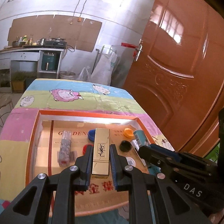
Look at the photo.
Of pixel <112, 156> and the orange-rimmed tray at pixel <35, 131>, which is a longer way from the camera? -> orange-rimmed tray at pixel <35, 131>
Which of these is closer to the viewer: pixel <102, 36> or the gold YSL lipstick box at pixel <101, 151>? -> gold YSL lipstick box at pixel <101, 151>
Can you tell how far pixel <62, 48> is from the camera? Use centimeters. Round it. Just the number. -> 114
So how far away from us is pixel <160, 53> in this picture? Use centimeters. Round it. Just the number. -> 67
I'm wondering how far the gold YSL lipstick box at pixel <101, 151> is from the orange-rimmed tray at pixel <35, 131>. Use centimeters. Round it. Just the number. -> 16
What's the camera's distance to pixel <117, 68>? Use centimeters. Round it. Just the number. -> 157
Distance of pixel <107, 81> relative to pixel <62, 48>? Use centimeters. Round it. Just the number. -> 80
What's the camera depth reading for pixel <96, 50>? Use centimeters. Round it. Just the number. -> 177
